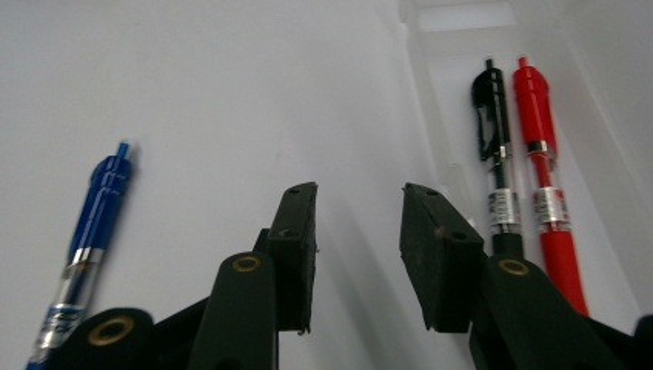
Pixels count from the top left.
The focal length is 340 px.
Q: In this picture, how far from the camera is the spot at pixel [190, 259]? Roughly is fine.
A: ~15cm
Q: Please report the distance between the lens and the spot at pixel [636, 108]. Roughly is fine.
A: ~17cm
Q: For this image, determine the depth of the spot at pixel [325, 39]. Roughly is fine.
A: ~19cm
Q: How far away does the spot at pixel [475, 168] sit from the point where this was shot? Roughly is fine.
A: ~16cm
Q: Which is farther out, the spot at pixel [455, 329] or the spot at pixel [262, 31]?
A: the spot at pixel [262, 31]
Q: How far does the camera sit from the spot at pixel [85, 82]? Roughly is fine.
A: ~19cm
